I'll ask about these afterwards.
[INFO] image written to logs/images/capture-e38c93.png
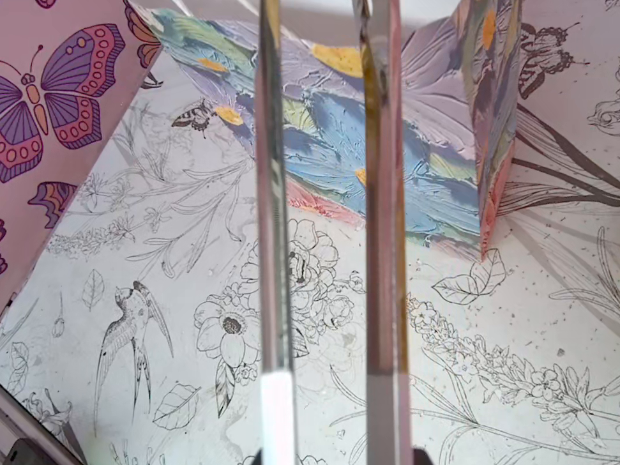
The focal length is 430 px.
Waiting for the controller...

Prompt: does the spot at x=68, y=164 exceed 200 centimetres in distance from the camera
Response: no

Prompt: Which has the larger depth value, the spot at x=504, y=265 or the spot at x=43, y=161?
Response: the spot at x=43, y=161

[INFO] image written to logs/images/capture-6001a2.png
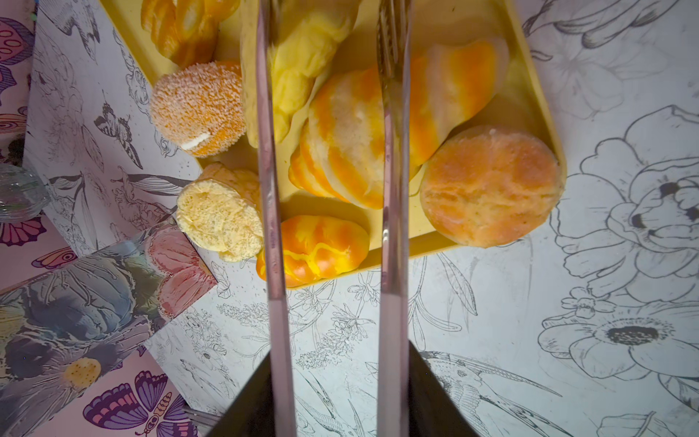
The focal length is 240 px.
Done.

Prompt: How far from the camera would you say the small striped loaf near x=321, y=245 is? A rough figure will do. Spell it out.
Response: twenty centimetres

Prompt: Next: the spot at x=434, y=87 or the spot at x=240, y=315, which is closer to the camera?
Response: the spot at x=434, y=87

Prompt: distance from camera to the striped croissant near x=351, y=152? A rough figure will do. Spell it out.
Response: fourteen centimetres

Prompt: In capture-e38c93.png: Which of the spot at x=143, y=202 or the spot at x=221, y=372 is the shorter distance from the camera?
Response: the spot at x=221, y=372

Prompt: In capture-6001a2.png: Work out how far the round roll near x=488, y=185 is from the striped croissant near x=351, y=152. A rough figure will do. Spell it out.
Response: seven centimetres

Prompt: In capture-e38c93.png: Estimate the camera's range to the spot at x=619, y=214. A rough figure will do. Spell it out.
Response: thirty-four centimetres

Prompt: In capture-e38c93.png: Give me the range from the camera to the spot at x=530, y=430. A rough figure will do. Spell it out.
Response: thirty-two centimetres

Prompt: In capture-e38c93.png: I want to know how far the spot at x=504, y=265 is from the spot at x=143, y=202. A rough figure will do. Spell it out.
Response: forty-four centimetres

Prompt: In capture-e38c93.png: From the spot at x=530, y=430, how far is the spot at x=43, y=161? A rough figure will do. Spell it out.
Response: seventy centimetres

